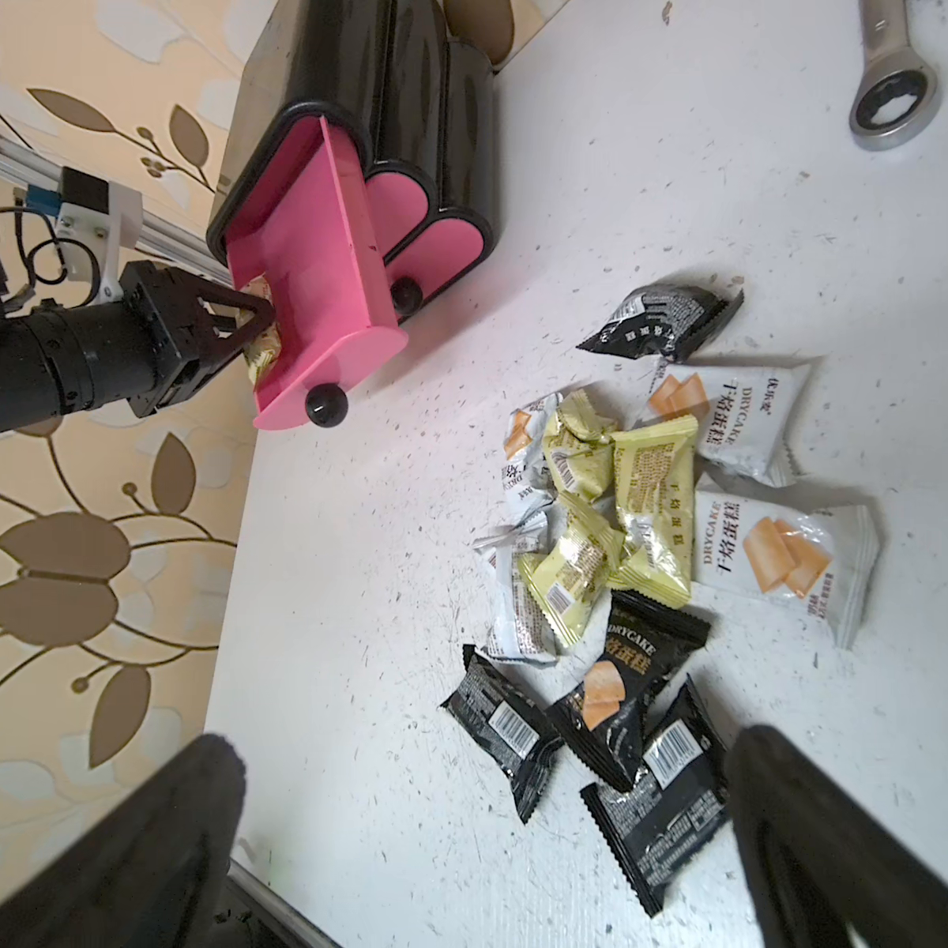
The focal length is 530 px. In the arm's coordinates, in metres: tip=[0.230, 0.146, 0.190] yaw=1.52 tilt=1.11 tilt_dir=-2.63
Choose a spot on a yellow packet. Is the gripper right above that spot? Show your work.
Yellow packet: at (569, 577)
Where the gripper would land: (818, 735)
Gap right in the image ≈ -0.106 m
Gap up in the image ≈ 0.072 m
Image right, in the arm's axes = (cos(yaw), sin(yaw)) = (cos(1.52), sin(1.52)) = (0.051, 0.999)
Image up, in the arm's axes = (-sin(yaw), cos(yaw)) = (-0.999, 0.051)
Move = gap right × image right + gap up × image up = -0.106 × (0.051, 0.999) + 0.072 × (-0.999, 0.051) = (-0.077, -0.102) m
Target = tip + move = (0.230, 0.146) + (-0.077, -0.102) = (0.153, 0.044) m
Length of the move = √((-0.077)² + (-0.102)²) = 0.128 m
Lined up (within 0.02 m)? 0.128 ≥ 0.02, so no
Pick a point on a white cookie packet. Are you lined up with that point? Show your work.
White cookie packet: at (774, 554)
Where the gripper would land: (818, 735)
Gap right in the image ≈ 0.003 m
Gap up in the image ≈ 0.065 m
Image right, in the arm's axes = (cos(yaw), sin(yaw)) = (cos(1.52), sin(1.52)) = (0.051, 0.999)
Image up, in the arm's axes = (-sin(yaw), cos(yaw)) = (-0.999, 0.051)
Move = gap right × image right + gap up × image up = 0.003 × (0.051, 0.999) + 0.065 × (-0.999, 0.051) = (-0.065, 0.006) m
Target = tip + move = (0.230, 0.146) + (-0.065, 0.006) = (0.165, 0.152) m
Length of the move = √((-0.065)² + 0.006²) = 0.065 m
Lined up (within 0.02 m)? 0.065 ≥ 0.02, so no
